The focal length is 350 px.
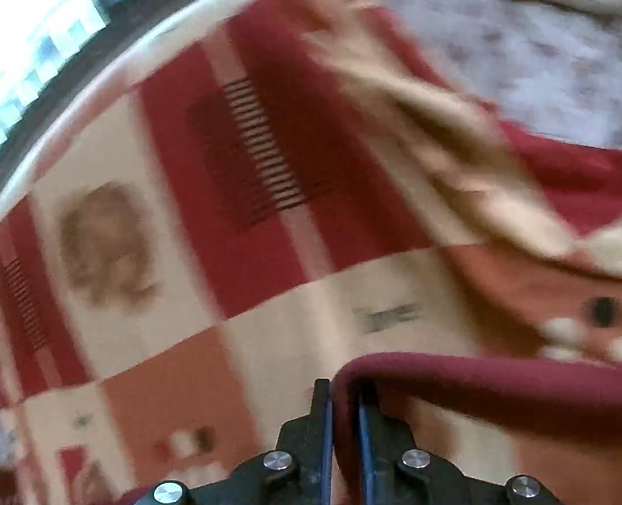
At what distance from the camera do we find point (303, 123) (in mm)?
344

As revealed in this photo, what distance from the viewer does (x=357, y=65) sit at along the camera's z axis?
31.1cm

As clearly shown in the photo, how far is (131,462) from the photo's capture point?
417mm

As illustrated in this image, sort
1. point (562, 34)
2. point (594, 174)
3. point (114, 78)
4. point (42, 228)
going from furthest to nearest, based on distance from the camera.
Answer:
point (42, 228), point (114, 78), point (562, 34), point (594, 174)

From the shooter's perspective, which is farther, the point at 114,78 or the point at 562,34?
the point at 114,78

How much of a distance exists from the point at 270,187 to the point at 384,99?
14.5cm

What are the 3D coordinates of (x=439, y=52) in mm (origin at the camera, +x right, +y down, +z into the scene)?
(138, -232, 336)

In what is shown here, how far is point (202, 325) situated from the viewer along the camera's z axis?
0.391 m

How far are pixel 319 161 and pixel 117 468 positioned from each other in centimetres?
53.1

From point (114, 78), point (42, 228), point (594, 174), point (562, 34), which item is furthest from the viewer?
point (42, 228)

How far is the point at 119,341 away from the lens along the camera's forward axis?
0.419m

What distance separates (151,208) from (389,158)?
0.278 meters

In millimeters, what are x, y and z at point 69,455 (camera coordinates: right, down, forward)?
(-434, 330, 433)

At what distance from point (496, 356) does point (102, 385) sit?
0.517m

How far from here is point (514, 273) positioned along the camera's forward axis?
272 mm

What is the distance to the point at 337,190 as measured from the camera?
0.348 meters

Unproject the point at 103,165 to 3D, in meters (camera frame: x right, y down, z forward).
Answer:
(-0.274, -0.123, 0.401)

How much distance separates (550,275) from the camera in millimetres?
253

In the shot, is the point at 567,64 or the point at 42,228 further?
the point at 42,228

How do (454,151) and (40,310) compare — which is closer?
(454,151)

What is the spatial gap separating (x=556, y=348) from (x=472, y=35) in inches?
13.90

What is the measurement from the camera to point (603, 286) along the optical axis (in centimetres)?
21.0

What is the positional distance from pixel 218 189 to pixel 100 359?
0.302m
